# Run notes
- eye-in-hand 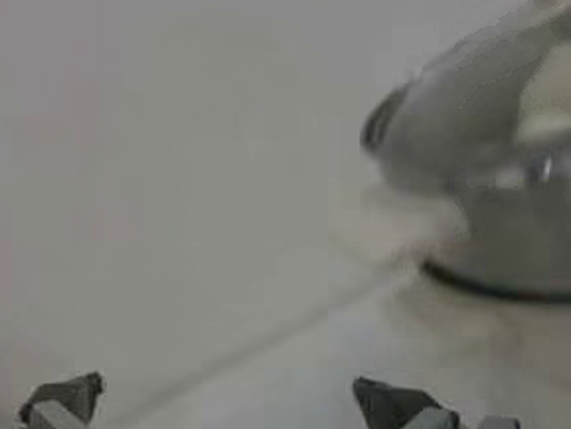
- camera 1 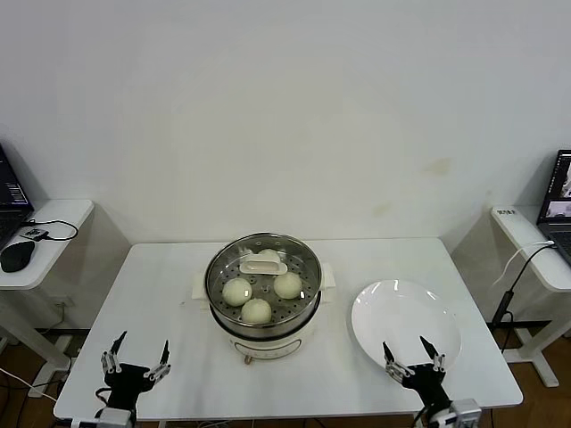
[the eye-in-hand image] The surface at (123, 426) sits 671 mm from the camera.
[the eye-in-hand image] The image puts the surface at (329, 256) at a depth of 677 mm.
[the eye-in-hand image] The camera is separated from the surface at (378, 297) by 663 mm.
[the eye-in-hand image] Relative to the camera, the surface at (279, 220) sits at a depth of 661 mm.
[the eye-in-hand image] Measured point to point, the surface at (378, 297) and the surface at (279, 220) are 125 mm apart.
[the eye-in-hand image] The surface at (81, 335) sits 666 mm from the camera.
